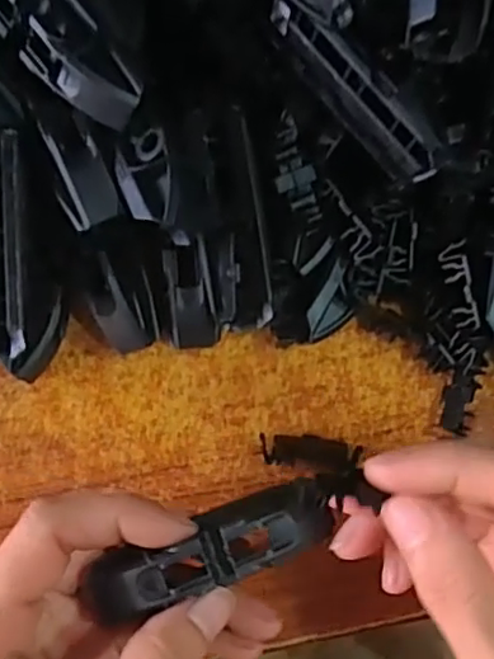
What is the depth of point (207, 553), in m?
0.20
